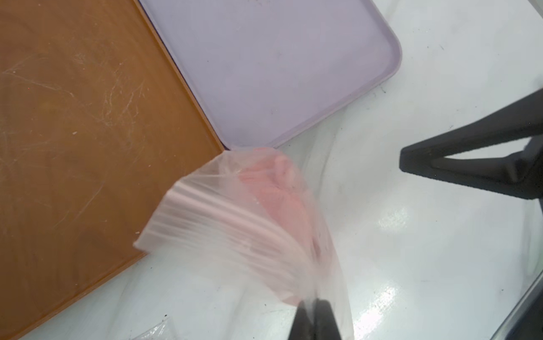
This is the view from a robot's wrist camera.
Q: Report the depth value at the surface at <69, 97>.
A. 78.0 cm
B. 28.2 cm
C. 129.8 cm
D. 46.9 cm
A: B
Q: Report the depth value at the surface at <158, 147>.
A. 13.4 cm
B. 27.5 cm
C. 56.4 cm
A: B
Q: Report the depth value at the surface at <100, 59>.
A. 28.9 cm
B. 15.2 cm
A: A
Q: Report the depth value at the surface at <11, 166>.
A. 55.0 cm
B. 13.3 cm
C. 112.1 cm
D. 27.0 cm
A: D
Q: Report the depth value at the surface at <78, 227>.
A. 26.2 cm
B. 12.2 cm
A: A
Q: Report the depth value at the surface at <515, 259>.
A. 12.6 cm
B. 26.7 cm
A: B
